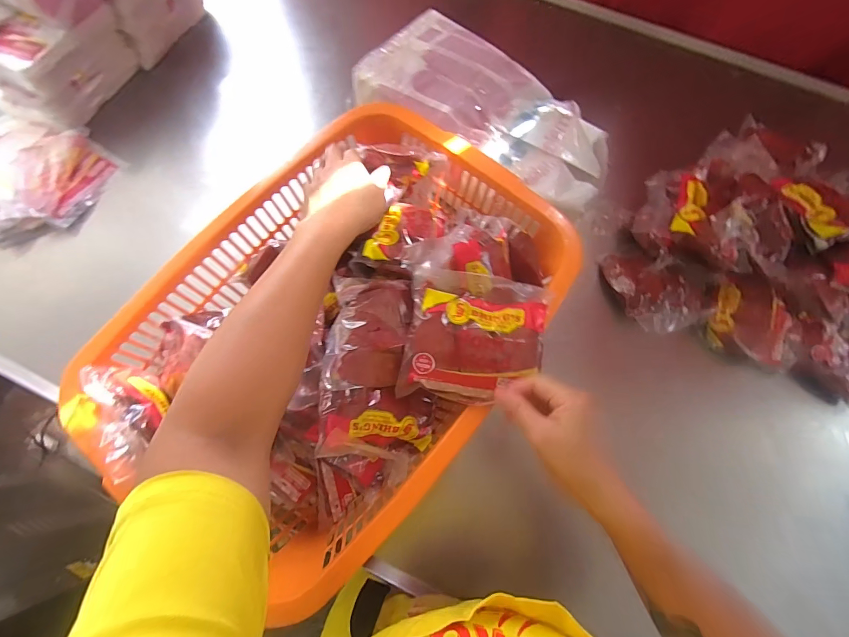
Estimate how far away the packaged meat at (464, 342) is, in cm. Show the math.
Endpoints: (409, 330), (542, 349)
Actual size ≈ 13.6 cm
Apparent size = √((542 − 409)² + (349 − 330)²) = 134 px
Focal length ≈ 370 px
Depth = focal length × actual size ÷ apparent size = 370 × 13.6 ÷ 134 = 37.6 cm
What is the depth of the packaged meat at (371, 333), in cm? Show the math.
Endpoints: (366, 279), (366, 388)
Actual size ≈ 11.5 cm
Apparent size = 388 − 279 = 109 px
Depth = focal length × actual size ÷ apparent size = 370 × 11.5 ÷ 109 = 39.0 cm
